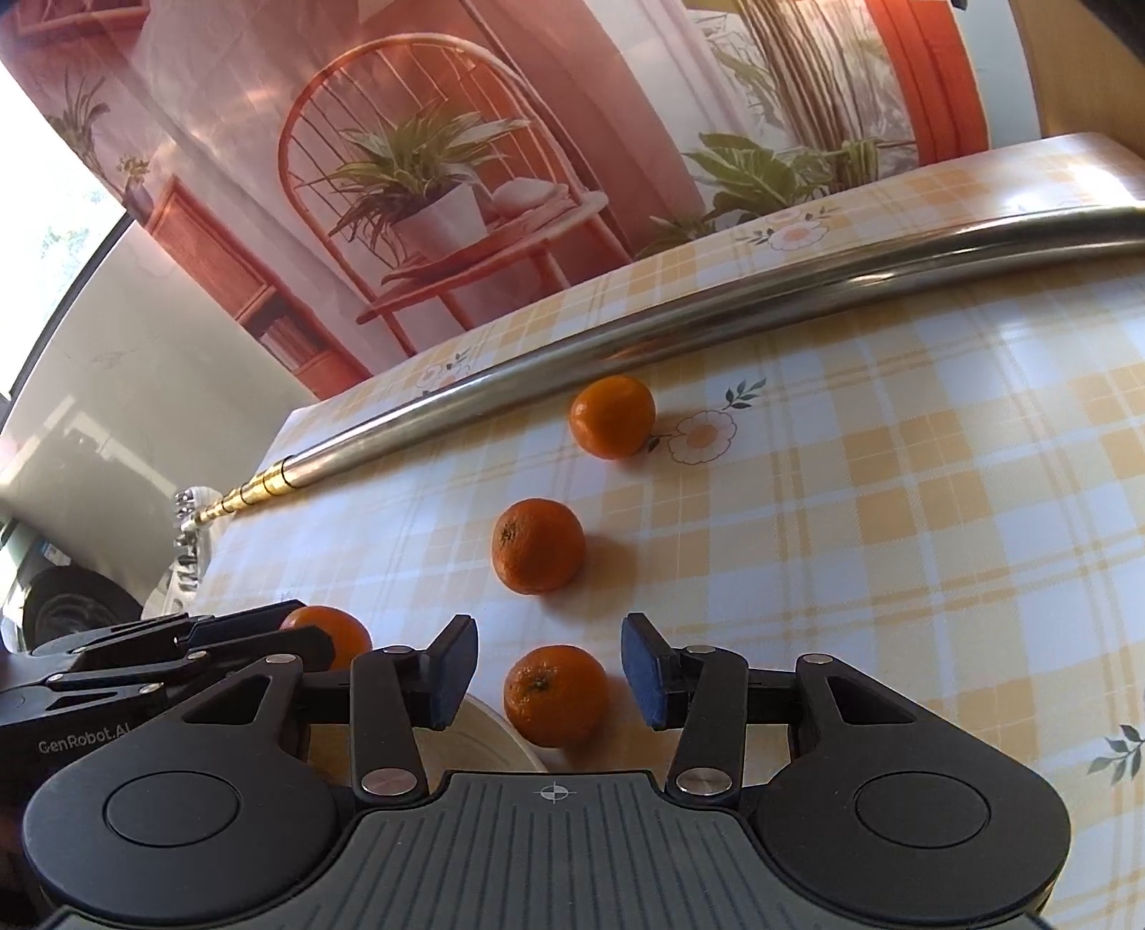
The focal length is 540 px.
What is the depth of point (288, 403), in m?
1.245
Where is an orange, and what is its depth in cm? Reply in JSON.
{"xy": [555, 694], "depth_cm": 16.2}
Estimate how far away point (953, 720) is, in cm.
10.8
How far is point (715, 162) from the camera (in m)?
0.515
